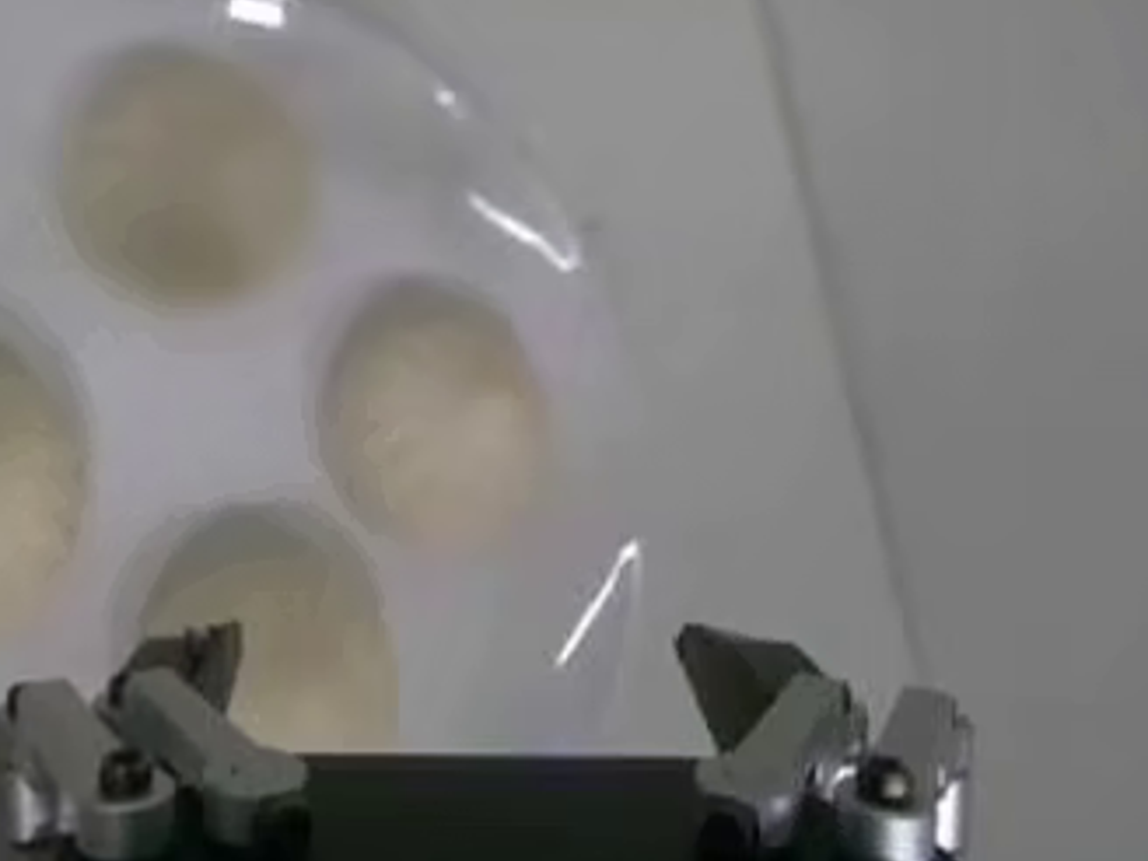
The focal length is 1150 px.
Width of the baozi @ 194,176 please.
8.3cm
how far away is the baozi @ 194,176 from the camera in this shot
36.9cm
